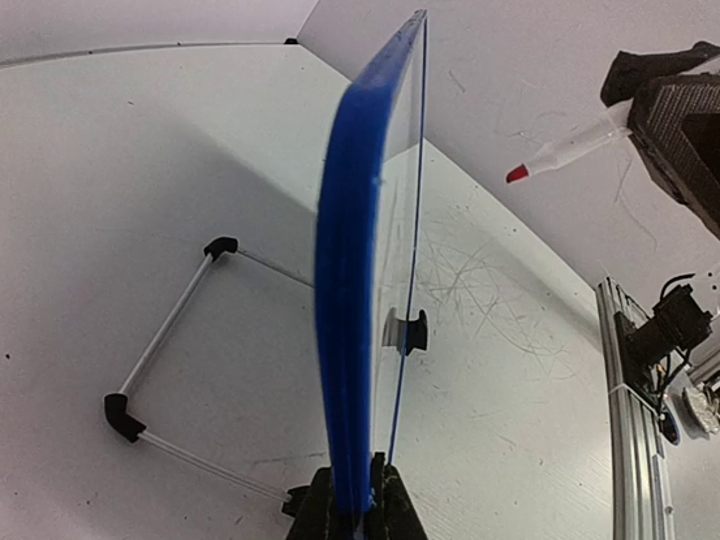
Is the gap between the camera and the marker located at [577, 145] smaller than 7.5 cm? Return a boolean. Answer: False
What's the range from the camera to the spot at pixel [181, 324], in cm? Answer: 25 cm.
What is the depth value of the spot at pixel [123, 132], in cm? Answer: 33 cm.
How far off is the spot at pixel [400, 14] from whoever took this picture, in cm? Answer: 69 cm.
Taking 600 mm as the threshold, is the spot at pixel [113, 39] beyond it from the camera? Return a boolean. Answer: False
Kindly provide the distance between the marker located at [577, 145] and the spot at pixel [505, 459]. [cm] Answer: 28 cm.
